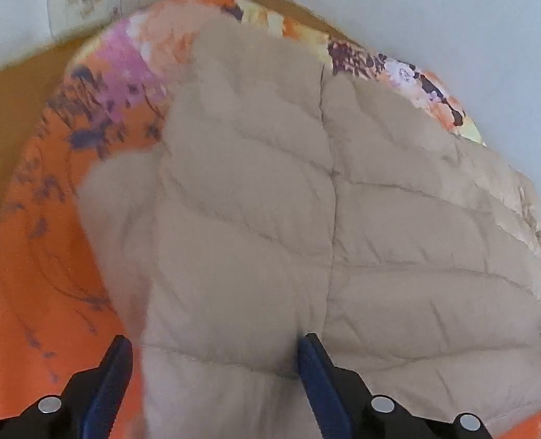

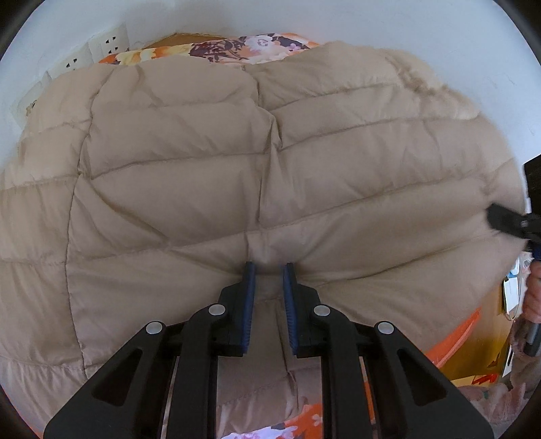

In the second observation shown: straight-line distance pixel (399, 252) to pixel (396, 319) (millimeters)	47
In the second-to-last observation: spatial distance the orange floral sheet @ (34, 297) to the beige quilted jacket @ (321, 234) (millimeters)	152
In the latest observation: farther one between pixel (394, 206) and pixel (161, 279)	pixel (394, 206)
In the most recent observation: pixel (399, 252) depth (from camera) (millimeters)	125
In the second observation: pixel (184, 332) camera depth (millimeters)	62
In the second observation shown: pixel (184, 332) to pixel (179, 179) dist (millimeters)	95
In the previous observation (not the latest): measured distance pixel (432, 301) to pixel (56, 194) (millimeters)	227
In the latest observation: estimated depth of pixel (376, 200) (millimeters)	131
